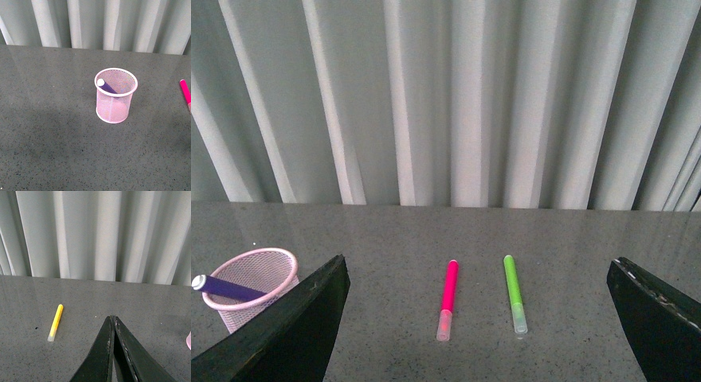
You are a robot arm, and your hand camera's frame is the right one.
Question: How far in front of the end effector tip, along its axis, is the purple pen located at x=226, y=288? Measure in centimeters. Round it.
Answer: 14 cm.

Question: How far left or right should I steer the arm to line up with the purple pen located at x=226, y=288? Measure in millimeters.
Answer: 224 mm left.

